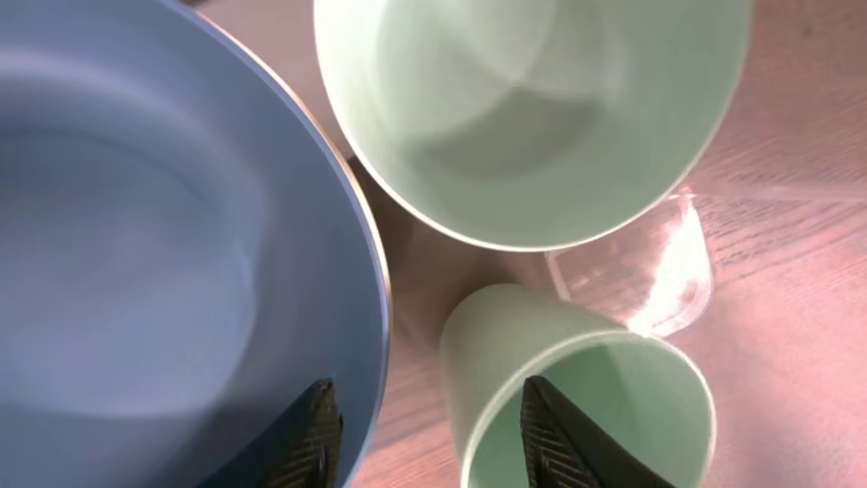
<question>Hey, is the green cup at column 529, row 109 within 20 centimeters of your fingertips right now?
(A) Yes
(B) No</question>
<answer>(A)</answer>
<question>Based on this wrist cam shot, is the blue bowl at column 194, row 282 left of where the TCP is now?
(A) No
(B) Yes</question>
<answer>(B)</answer>
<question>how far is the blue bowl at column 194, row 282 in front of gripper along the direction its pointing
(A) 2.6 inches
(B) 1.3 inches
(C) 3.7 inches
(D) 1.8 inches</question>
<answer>(A)</answer>
